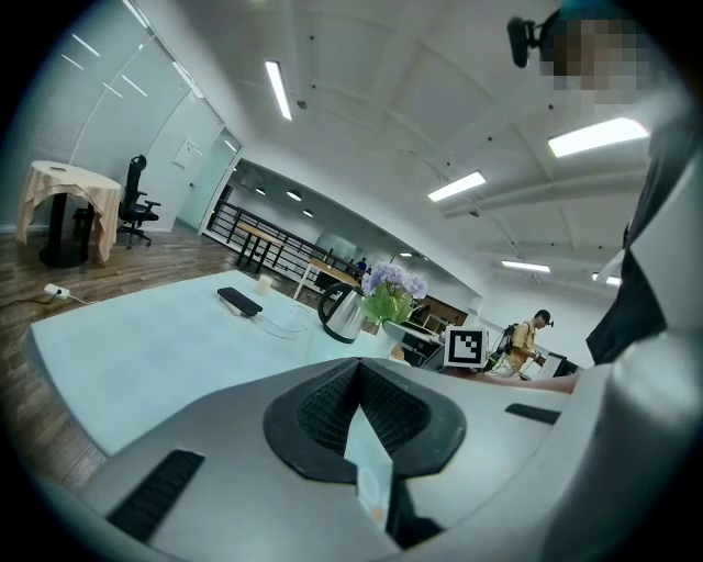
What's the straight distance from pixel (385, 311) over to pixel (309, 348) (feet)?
Approximately 0.9 ft.
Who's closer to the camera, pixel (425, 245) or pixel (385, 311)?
Should be pixel (385, 311).
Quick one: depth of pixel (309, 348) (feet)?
Somewhere near 1.6 ft.
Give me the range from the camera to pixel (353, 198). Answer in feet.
Pixel (353, 198) sits about 12.1 ft away.
